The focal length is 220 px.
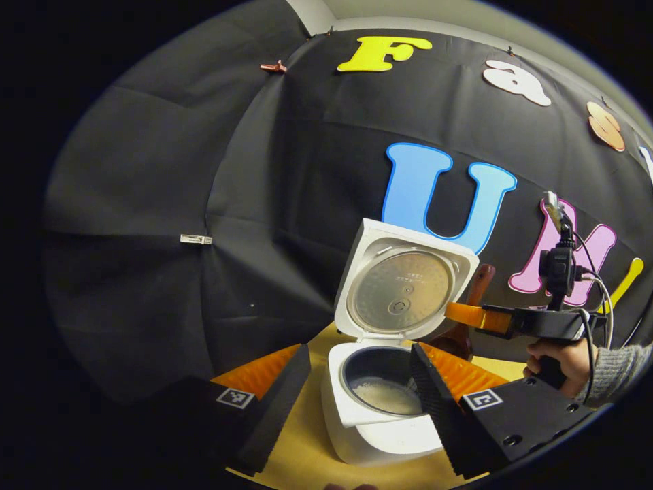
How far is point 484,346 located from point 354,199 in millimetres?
686

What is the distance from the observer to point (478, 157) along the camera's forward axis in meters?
0.389

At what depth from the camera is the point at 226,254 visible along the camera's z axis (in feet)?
2.059

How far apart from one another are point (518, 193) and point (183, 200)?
2.779 feet

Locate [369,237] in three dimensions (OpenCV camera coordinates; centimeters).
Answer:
(6.0, -1.1, 29.9)

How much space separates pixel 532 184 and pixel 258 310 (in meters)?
0.941

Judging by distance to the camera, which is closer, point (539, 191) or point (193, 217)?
point (539, 191)

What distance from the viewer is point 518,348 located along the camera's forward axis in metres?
0.444

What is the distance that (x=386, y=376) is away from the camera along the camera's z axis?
388 mm

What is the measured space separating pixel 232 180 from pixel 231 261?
11.00 inches

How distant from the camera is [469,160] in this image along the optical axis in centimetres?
40.1

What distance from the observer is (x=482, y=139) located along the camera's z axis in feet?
1.226

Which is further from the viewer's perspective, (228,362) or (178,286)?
(228,362)

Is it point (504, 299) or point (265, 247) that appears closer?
point (504, 299)

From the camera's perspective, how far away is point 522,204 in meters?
0.358

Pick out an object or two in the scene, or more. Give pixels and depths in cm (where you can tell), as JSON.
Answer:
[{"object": "rice cooker", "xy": [379, 381], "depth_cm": 38.1}, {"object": "table", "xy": [307, 443]}]

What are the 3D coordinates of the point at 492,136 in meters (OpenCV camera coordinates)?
(0.394, -0.318, 0.359)

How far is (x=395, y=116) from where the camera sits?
1.500 feet
